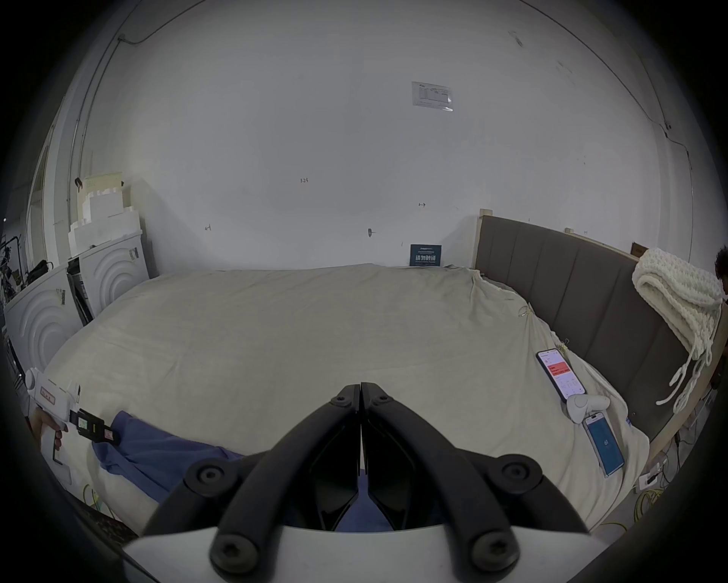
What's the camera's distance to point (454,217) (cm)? Somewhere near 107.0 centimeters.
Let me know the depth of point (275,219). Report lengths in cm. It's 105.5 centimeters away.
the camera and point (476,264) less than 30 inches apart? nope
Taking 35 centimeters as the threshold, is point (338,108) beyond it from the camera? yep
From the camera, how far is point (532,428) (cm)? Around 26.0 centimeters.
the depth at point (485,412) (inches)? It's roughly 12.5 inches from the lens.
